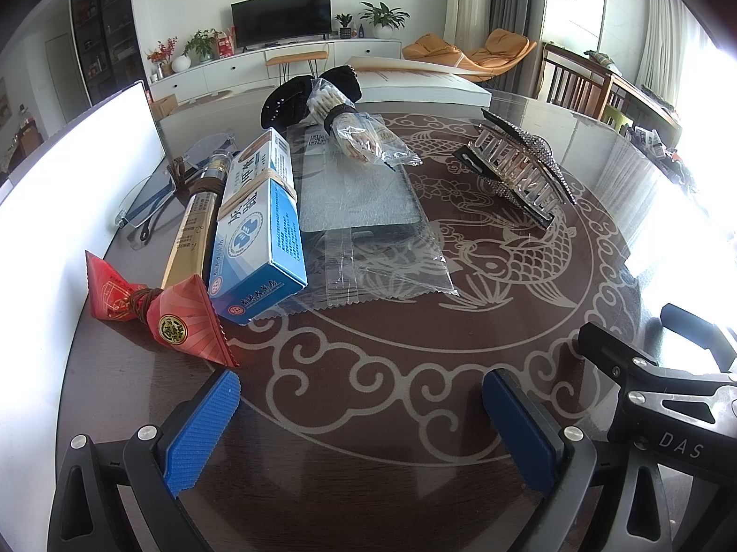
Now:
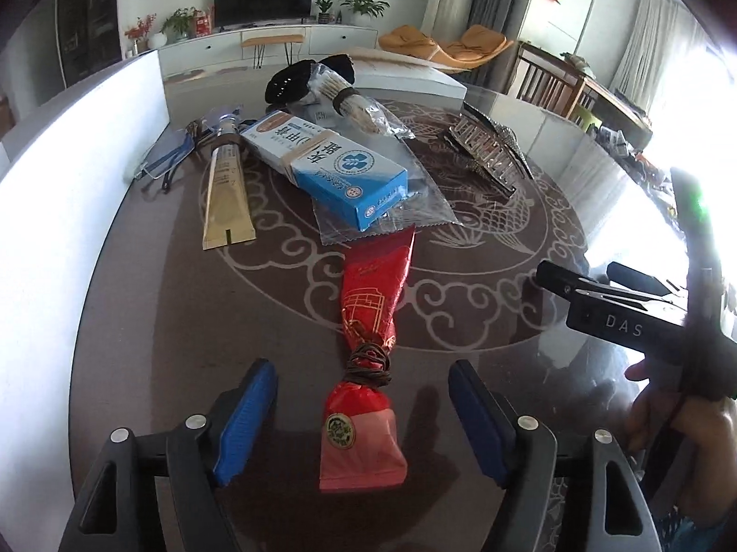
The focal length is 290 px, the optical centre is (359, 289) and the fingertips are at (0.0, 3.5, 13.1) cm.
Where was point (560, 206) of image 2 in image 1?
[606, 232]
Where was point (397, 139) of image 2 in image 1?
[389, 168]
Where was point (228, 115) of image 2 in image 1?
[218, 150]
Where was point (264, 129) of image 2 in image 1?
[242, 158]
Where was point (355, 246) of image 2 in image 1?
[337, 319]
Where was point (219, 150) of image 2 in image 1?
[195, 198]
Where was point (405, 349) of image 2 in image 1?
[390, 464]
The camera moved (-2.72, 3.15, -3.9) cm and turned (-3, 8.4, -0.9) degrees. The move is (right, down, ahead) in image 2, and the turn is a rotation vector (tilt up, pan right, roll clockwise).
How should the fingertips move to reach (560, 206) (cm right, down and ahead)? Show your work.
In image 1: (606, 232)
Lens distortion: too large to triangulate
Depth ≈ 24.1 cm
Right of the camera ≈ 21.1 cm
Down from the camera ≈ -8.7 cm
From the fingertips = (right, down, depth) − fingertips = (21.1, -8.7, 24.1) − (0.0, 3.5, 13.1) = (21.1, -12.2, 11.0) cm
Between the fingers? no
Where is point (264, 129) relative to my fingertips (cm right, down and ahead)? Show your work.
In image 1: (242, 158)
Lens distortion: significant, but it mostly cancels in the depth
Corrected for the turn = (242, 158) rotated by (3, -8.4, 0.9) degrees = (187, 126)
Parallax in x = 187 − 264 = -77 px
Pixels from centre = 187 − 359 = -172 px
Depth = (focal length × move right − pixels from centre × move ahead) ÷ parallax = (290 × (-2.72) − (-172) × (-3.9)) ÷ (-77) = (-788.8 − 670.8) ÷ (-77) = -1459.6 ÷ (-77) = 19.0 cm
Right of the camera ≈ -7.3 cm
Down from the camera ≈ -12.4 cm
From the fingertips = (right, down, depth) − fingertips = (-7.3, -12.4, 19.0) − (0.0, 3.5, 13.1) = (-7.3, -15.9, 5.9) cm
Between the fingers? no
